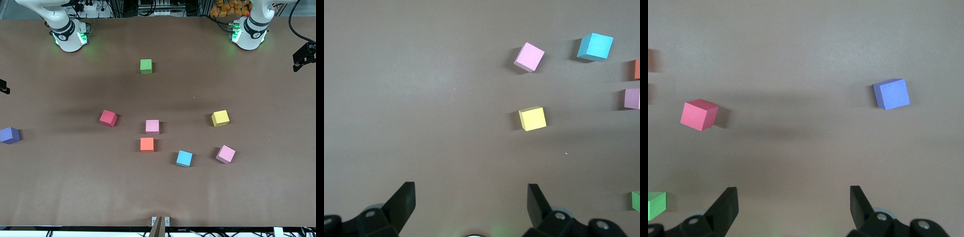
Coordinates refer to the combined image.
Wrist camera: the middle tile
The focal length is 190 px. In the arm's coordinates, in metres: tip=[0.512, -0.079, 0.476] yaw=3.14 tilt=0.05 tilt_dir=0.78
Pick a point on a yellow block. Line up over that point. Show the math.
Yellow block: pixel (532, 119)
Spot straight below the gripper: (485, 121)
Offset right in the image ≈ 0.143 m
Offset up in the image ≈ 0.012 m
Image right, in the arm's axes = (cos(yaw), sin(yaw)) = (cos(3.14), sin(3.14)) = (-1.000, 0.002)
Image up, in the arm's axes = (-sin(yaw), cos(yaw)) = (-0.002, -1.000)
Move = offset right · image right + offset up · image up = 0.143 · (-1.000, 0.002) + 0.012 · (-0.002, -1.000) = (-0.143, -0.012) m
New position = tip + move = (0.512, -0.079) + (-0.143, -0.012) = (0.369, -0.091) m
Length of the move = √((-0.143)² + (-0.012)²) = 0.144 m
Lined up before moving (within 0.02 m)? 0.144 ≥ 0.02, so no
